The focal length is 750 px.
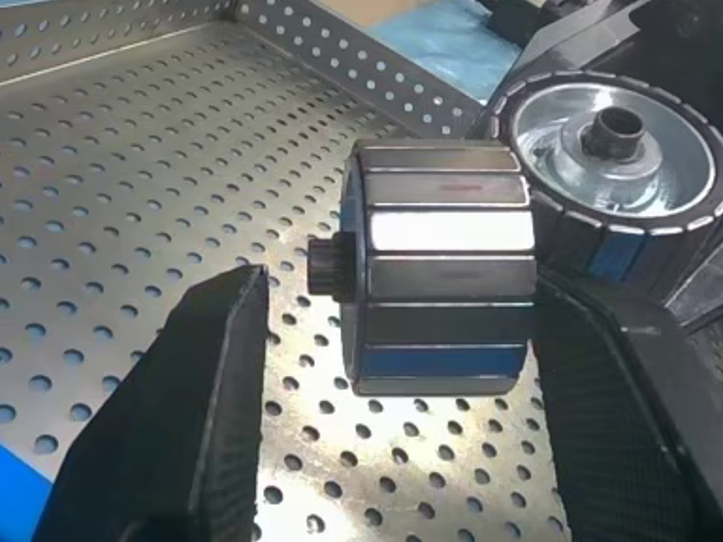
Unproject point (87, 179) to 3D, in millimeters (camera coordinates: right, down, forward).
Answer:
(-107, -36, 282)

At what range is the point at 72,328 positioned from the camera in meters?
0.226

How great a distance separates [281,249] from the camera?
310mm

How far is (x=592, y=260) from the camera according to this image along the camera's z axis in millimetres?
116

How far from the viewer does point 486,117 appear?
0.429 feet

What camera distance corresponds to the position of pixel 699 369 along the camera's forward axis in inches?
2.95

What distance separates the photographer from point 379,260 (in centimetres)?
10.2

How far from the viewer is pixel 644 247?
4.52 inches

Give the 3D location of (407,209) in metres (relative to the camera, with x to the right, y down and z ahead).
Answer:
(0.007, -0.009, 0.106)

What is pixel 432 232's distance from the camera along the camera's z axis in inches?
4.12

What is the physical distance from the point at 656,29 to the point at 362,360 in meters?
0.099

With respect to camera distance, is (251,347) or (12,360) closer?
(251,347)

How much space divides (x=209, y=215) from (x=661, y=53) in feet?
0.644

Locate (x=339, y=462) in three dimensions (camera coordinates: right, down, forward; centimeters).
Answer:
(-0.7, 6.1, 23.9)

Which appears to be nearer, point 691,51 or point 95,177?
point 691,51

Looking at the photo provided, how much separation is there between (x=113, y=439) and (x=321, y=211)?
0.282 meters

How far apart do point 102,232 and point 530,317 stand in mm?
198

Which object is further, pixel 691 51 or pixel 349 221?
pixel 691 51

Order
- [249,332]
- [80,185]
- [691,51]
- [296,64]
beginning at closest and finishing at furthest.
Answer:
[249,332] < [691,51] < [80,185] < [296,64]

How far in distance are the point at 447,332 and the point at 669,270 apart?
40 mm

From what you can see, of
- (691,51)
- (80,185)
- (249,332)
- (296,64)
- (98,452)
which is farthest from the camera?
(296,64)

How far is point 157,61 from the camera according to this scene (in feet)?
1.266

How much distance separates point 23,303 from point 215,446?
17.9cm
